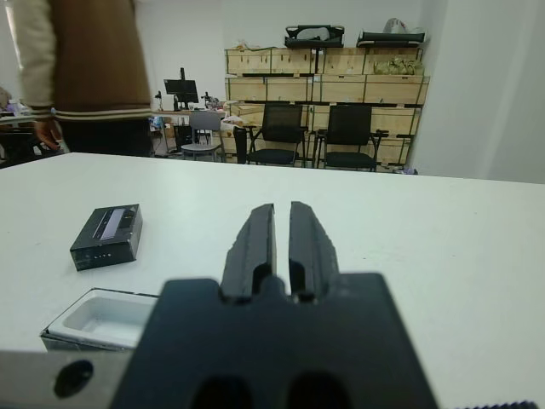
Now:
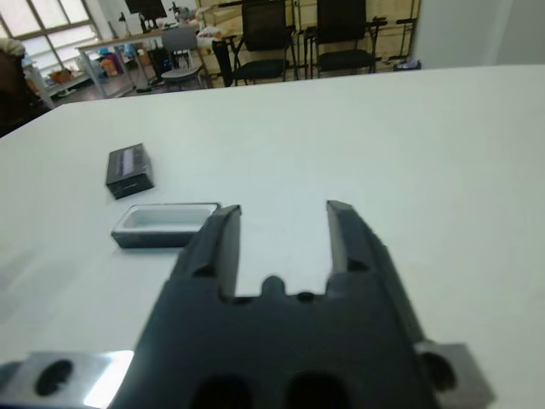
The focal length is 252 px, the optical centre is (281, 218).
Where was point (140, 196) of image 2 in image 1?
[113, 271]
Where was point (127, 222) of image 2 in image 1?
[72, 317]
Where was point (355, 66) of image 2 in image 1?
[357, 165]
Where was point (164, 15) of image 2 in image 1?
[196, 101]
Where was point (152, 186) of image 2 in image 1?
[133, 259]
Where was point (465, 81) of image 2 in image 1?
[487, 192]
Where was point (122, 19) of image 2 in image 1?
[158, 96]
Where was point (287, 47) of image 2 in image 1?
[299, 142]
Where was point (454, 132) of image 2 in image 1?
[501, 246]
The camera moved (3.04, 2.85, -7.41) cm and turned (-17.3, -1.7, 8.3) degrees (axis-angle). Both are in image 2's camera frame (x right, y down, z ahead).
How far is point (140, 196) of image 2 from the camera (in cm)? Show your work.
Match in image 1: (113, 271)
Lens distortion: small
Without the rotation = (113, 271) rotated by (17.3, 1.7, -8.3) degrees = (132, 216)
Shift in y = 216 - 196 = 20 px
Pixels from centre = 216 - 218 = -2 px
Depth = (focal length · move down - pixels from centre · move ahead) / shift = (252 · 2.85 - (-2) · (-7.41)) / 20 = (718.2 - 14.82) / 20 = 703.38 / 20 = 35.2 cm
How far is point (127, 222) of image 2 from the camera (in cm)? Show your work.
Match in image 1: (72, 317)
Lens distortion: small
Without the rotation = (72, 317) rotated by (17.3, 1.7, -8.3) degrees = (110, 260)
Shift in y = 260 - 222 = 38 px
Pixels from centre = 260 - 218 = 42 px
Depth = (focal length · move down - pixels from centre · move ahead) / shift = (252 · 2.85 - 42 · (-7.41)) / 38 = (718.2 - (-311.22)) / 38 = 1029.42 / 38 = 27.1 cm
